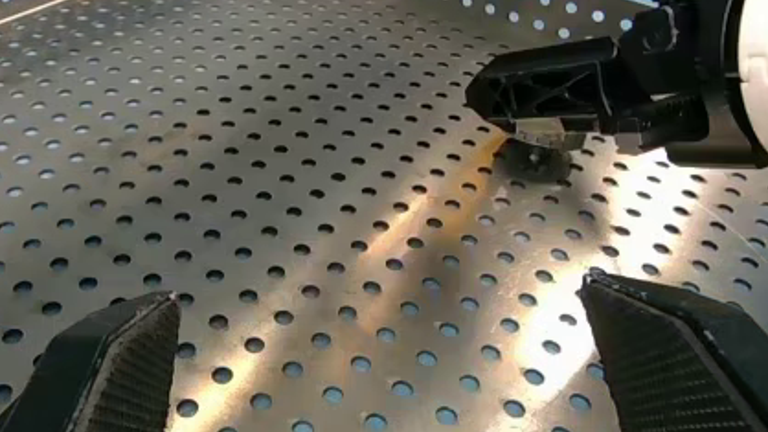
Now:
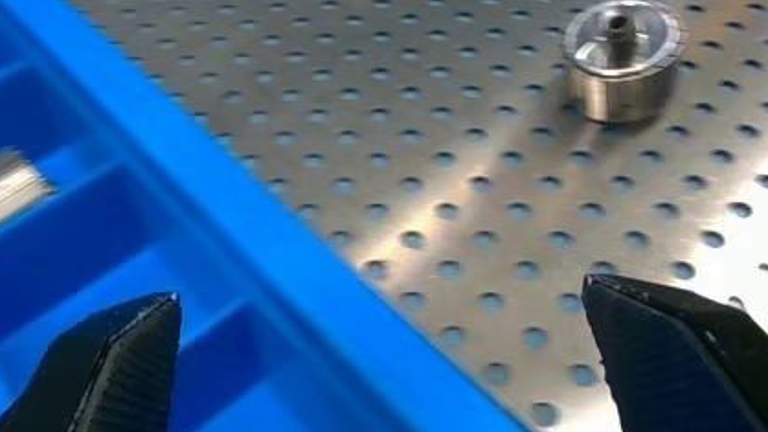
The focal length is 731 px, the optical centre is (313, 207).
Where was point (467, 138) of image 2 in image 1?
hidden
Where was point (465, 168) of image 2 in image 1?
out of view
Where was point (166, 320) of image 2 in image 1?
on the gripper
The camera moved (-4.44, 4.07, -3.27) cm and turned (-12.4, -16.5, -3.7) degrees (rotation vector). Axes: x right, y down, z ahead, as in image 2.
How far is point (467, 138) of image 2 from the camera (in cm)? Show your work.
In image 1: hidden, so can't triangulate
Depth ~ 25.8 cm
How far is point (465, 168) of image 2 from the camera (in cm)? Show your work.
In image 1: out of view, so can't triangulate
Depth ~ 24.9 cm
